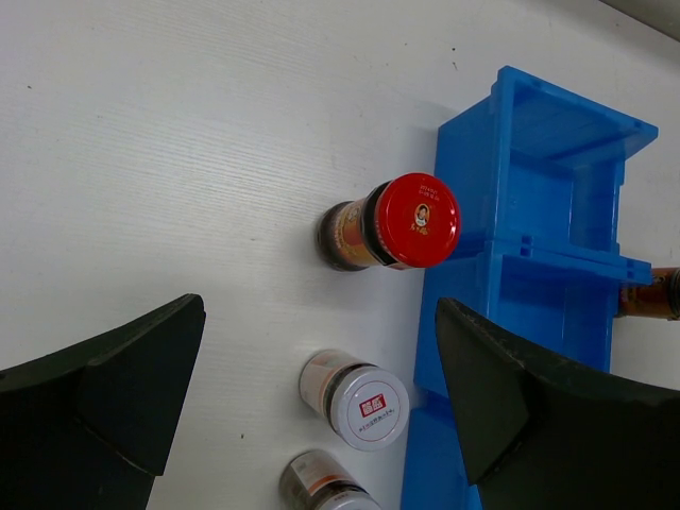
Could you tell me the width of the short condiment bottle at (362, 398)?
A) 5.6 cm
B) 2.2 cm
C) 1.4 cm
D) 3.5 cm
A) 5.6 cm
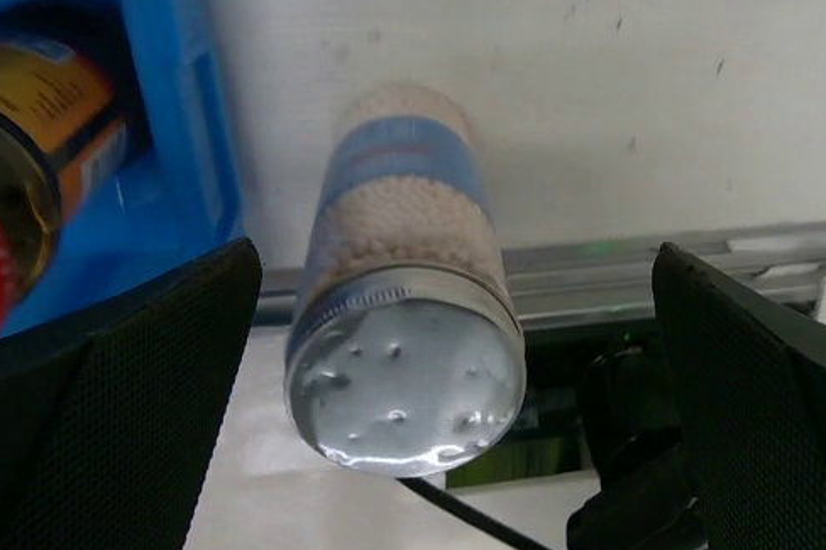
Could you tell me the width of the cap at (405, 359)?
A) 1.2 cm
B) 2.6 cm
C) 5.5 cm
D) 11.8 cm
C) 5.5 cm
